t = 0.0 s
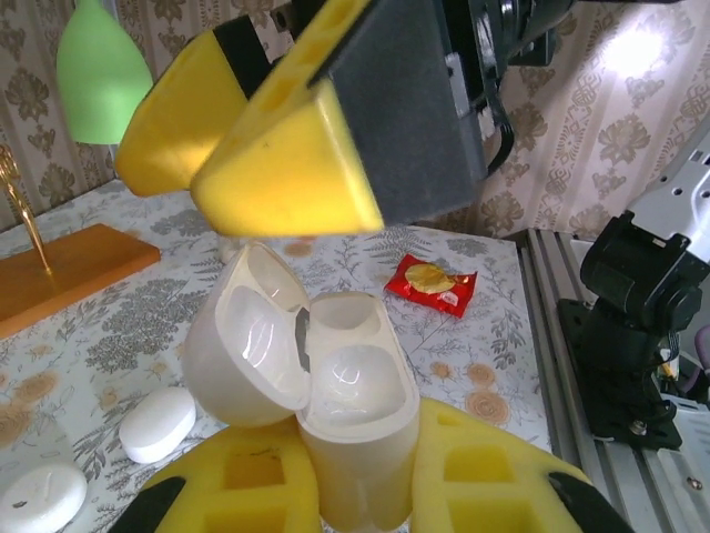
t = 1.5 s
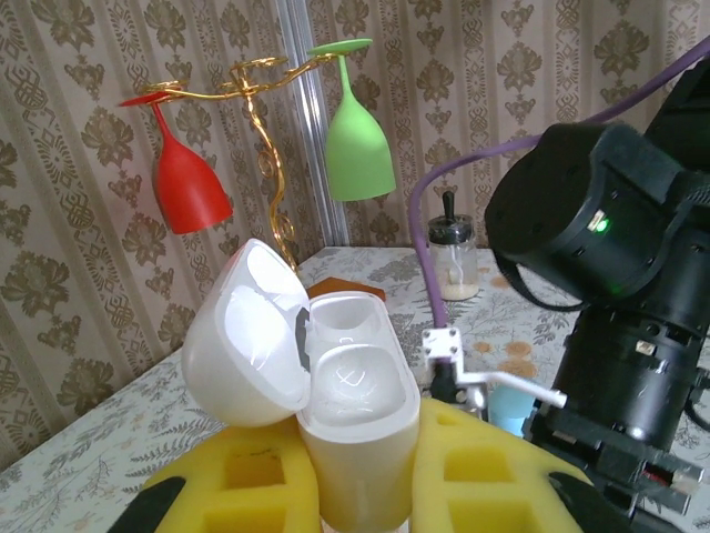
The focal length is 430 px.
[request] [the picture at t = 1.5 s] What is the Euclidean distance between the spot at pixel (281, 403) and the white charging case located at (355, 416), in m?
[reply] 0.012m
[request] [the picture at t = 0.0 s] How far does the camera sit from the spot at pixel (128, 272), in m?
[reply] 0.520m
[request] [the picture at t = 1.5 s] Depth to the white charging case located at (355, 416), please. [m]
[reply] 0.069m
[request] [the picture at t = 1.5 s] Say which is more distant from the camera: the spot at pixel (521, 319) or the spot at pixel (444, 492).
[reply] The spot at pixel (521, 319)
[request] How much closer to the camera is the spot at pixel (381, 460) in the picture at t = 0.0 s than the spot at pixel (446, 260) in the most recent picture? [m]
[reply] 0.527m
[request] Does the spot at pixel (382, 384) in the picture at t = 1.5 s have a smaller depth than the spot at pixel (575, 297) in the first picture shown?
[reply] Yep
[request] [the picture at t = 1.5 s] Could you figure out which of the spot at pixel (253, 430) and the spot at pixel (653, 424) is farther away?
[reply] The spot at pixel (653, 424)
